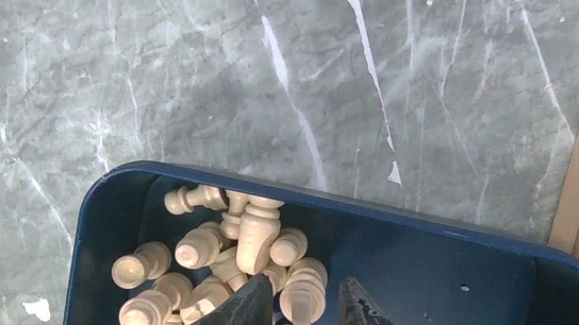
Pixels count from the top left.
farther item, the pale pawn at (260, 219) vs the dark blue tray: the dark blue tray
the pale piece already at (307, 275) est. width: 1.6 cm
